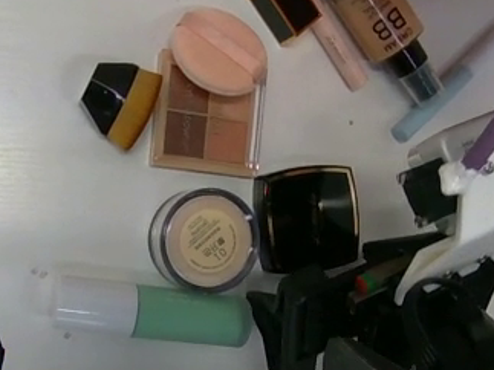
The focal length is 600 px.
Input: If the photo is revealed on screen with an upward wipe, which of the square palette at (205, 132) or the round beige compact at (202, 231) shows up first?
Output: the round beige compact
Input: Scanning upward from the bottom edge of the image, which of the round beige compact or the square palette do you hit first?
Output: the round beige compact
